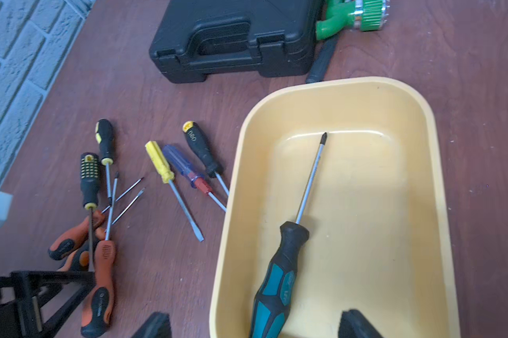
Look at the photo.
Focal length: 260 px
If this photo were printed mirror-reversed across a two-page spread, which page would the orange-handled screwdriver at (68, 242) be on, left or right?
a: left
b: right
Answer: b
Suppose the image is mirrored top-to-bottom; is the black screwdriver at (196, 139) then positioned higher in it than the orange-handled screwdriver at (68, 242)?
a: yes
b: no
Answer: b
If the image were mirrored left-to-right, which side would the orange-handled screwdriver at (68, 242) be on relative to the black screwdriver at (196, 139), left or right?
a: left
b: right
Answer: b
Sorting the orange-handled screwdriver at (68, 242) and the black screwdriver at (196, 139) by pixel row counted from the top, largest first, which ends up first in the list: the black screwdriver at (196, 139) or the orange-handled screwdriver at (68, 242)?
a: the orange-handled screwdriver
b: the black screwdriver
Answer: a
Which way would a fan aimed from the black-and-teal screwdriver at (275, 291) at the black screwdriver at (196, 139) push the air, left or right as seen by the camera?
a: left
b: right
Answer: a
